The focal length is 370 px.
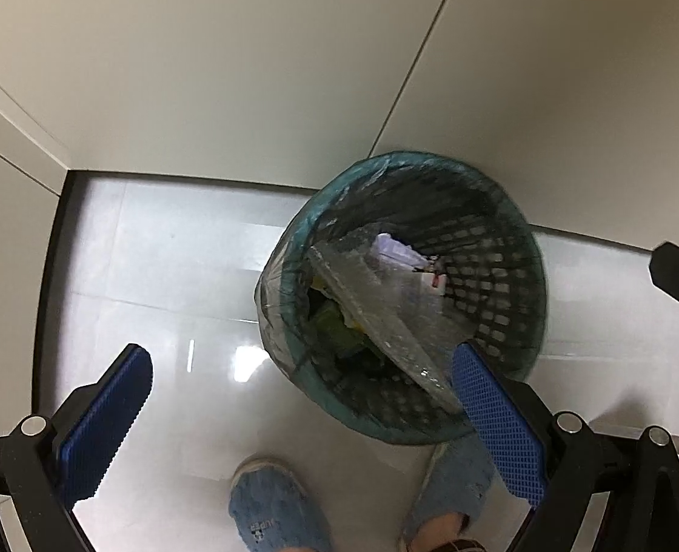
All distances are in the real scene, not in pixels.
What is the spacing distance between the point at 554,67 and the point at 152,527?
818mm

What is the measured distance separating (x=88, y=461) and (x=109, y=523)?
2.275 feet

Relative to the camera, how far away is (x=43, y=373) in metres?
0.49

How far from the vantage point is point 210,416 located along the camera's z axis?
21.15 inches

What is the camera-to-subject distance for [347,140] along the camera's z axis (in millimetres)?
354

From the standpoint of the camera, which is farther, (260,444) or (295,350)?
(260,444)

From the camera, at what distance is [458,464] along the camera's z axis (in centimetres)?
54.9

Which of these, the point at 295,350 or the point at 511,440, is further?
the point at 295,350

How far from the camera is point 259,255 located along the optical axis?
57.8 cm

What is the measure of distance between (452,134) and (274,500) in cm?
53.5

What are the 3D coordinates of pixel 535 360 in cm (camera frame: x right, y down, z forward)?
(20.7, 9.0, 34.8)

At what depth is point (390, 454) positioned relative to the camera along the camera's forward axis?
571 mm

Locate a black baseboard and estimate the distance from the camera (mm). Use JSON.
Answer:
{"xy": [52, 286], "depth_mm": 516}

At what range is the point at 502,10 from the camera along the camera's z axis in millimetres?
164

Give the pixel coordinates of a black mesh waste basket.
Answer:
(504,298)

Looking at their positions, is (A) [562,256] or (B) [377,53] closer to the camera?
(B) [377,53]

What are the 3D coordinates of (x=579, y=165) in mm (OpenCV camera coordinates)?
(264, -111, 333)

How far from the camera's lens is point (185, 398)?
21.04 inches

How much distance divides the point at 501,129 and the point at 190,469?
0.63 meters
